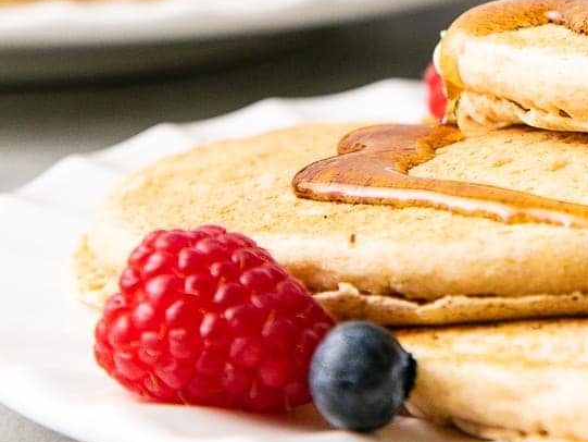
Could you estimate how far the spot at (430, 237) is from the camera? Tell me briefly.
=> Roughly 430 mm.
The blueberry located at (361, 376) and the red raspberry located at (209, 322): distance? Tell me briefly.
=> approx 21 mm
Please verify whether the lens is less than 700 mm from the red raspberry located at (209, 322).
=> Yes
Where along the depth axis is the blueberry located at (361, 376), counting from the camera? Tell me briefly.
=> About 413 mm from the camera.
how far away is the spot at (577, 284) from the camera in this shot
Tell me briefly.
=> Roughly 427 mm.
